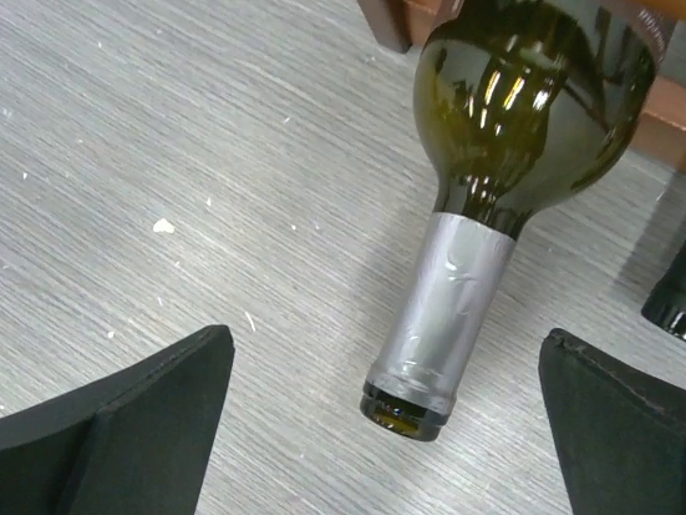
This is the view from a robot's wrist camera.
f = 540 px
Estimate the distance from the camera to the green wine bottle located at 530,77. No need to be exact.
around 15 cm
camera to the spot at 653,52 distance pls
No need to be exact.
around 16 cm
Give me the depth of the spot at 538,145. No need to be exact.
around 15 cm
Quick one: the spot at 554,102 or the spot at 504,344, which is farther out from the camera?
the spot at 504,344
What's the depth to the spot at 273,316? No need to be exact.
around 27 cm
